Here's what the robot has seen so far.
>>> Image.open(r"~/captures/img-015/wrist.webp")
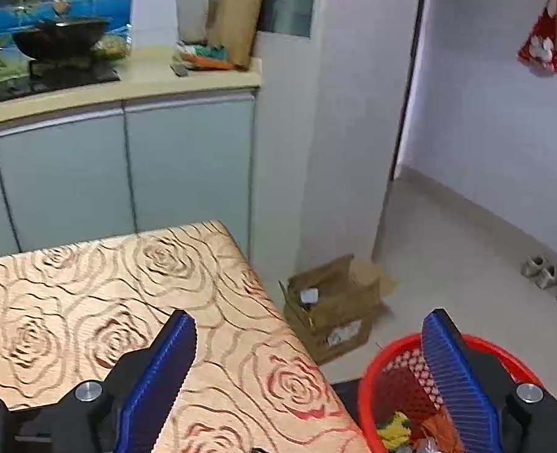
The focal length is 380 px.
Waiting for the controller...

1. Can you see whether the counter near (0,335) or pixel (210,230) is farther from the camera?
The more distant is pixel (210,230).
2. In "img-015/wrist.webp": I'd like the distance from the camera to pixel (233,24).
It's 39.8in away.
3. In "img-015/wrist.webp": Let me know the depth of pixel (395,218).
Estimated at 76.9in.
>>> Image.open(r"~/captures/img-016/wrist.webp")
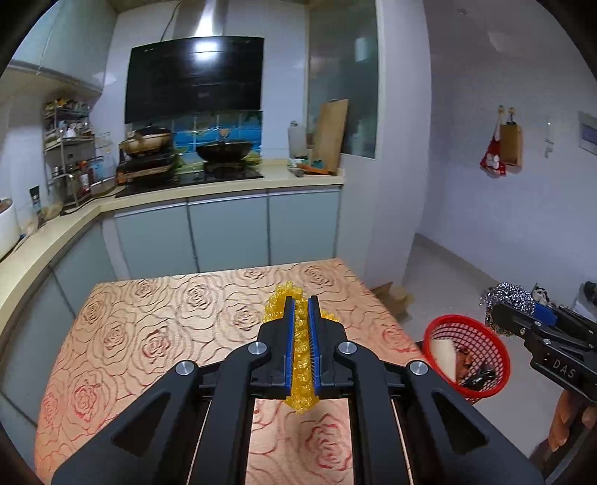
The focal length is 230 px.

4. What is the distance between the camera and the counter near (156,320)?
I'd estimate 13.8in.
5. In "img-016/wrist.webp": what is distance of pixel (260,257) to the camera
Depth: 44.6in.
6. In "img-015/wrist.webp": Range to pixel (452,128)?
Depth: 79.5in.
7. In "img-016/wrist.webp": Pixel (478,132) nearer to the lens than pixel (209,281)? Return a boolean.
False
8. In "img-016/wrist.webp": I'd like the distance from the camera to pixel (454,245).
It's roughly 74.2in from the lens.
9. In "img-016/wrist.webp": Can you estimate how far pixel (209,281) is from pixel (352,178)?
Best guess: 32.5in.
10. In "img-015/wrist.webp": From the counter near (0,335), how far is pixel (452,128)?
Roughly 89.3in.
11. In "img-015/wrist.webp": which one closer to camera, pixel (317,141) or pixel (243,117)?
Pretty sure it's pixel (317,141).
